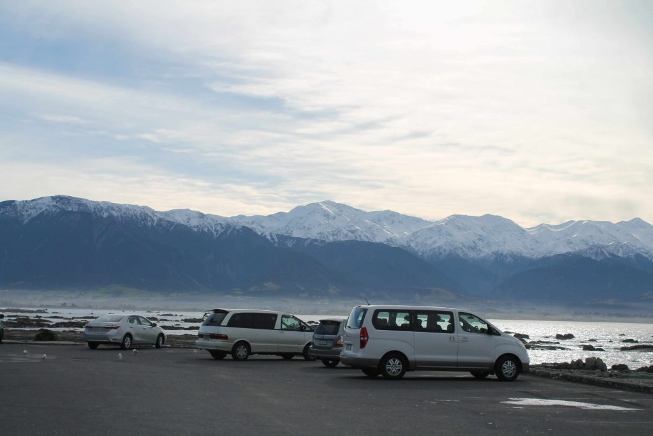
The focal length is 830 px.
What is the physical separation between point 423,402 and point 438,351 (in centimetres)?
562

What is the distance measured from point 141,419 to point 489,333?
40.8 ft

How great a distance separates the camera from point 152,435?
40.7ft

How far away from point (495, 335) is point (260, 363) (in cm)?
1018

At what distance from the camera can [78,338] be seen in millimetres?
53094

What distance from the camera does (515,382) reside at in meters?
23.7

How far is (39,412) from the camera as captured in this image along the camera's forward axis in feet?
47.6

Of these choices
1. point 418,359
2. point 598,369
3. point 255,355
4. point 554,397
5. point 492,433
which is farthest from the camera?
point 255,355

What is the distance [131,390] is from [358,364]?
666 centimetres

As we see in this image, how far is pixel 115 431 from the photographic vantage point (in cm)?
1259

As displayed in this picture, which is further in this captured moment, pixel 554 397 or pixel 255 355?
pixel 255 355

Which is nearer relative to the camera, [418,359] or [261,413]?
[261,413]

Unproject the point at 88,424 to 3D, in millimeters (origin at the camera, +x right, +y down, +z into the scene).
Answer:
(-3784, 3291, 13211)

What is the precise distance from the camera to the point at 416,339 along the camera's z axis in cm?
2295

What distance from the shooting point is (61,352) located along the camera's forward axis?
3425 centimetres

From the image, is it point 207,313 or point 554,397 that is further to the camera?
point 207,313

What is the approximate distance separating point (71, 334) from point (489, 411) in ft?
168

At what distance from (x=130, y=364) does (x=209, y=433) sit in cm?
1564

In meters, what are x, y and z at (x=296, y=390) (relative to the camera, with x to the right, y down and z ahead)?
(-0.71, 4.11, 19.81)

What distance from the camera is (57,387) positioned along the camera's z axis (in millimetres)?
18875

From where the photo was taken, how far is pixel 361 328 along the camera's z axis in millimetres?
22766

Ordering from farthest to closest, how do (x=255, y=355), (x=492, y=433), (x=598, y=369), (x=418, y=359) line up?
(x=255, y=355), (x=598, y=369), (x=418, y=359), (x=492, y=433)

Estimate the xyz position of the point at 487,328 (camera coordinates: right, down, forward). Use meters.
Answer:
(4.62, 3.17, 23.80)
